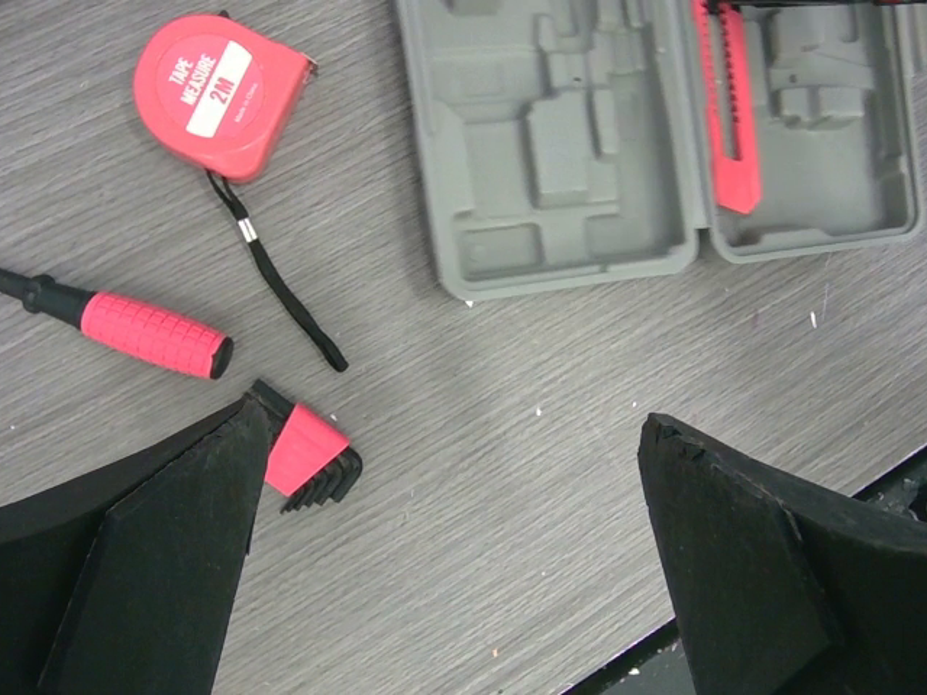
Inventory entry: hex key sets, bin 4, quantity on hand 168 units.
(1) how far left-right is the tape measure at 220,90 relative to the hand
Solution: Just about 3.7 inches left.
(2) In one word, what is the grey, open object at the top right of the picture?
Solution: Case
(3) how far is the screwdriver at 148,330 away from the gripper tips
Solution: It's 6.0 inches.
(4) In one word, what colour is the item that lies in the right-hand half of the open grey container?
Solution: Red
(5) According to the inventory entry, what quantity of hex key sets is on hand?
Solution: 168 units
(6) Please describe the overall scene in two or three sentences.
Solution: Several red and black hand tools, including a tape measure and a set of hex keys in a red holder, lie on a grey wood-grain surface. An open grey moulded case with a red item in its right-hand half is at the top right. Two dark gripper fingers extend into view from the lower left and lower right.
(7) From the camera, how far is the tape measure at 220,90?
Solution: Close to 9.7 inches.
